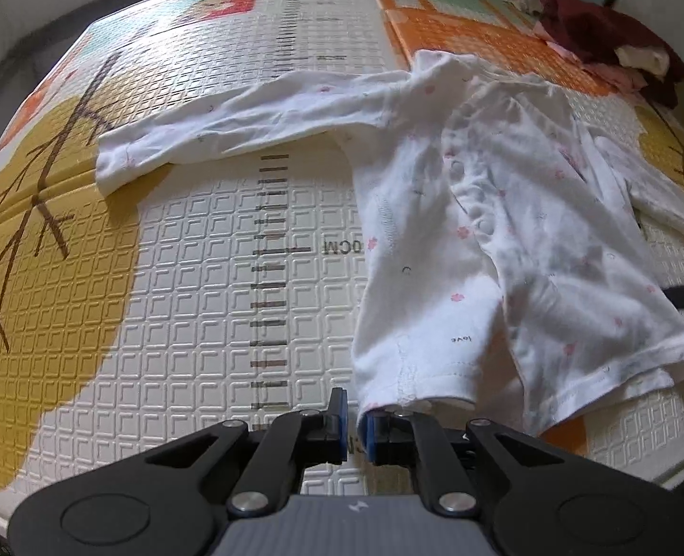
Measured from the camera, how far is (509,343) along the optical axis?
163 mm

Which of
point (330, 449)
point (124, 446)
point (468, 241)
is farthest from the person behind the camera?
point (468, 241)

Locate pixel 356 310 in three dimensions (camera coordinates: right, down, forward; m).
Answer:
(0.008, 0.017, 0.185)

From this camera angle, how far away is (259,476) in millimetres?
63

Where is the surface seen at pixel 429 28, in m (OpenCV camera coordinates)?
(0.104, -0.314, 0.353)

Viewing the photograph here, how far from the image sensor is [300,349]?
17.5 centimetres

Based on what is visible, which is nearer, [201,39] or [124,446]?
[124,446]

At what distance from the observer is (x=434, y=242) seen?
7.74 inches

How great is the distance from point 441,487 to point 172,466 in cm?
5.9

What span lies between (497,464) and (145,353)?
177 mm

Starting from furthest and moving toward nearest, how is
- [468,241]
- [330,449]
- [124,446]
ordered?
1. [468,241]
2. [124,446]
3. [330,449]

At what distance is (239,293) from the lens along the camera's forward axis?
0.614 feet

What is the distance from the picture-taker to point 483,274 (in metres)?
0.184

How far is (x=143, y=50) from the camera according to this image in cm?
33.9

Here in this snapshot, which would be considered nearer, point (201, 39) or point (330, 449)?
point (330, 449)

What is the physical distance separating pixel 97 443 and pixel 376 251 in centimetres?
19.1

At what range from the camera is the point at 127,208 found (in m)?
0.212

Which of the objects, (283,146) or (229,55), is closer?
(283,146)

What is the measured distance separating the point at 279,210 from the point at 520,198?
6.32 inches

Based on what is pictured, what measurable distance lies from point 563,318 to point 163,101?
0.360m

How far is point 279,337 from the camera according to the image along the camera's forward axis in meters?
0.177

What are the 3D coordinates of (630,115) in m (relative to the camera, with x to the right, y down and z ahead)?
(0.395, -0.241, 0.334)

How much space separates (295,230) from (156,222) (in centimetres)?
9.3
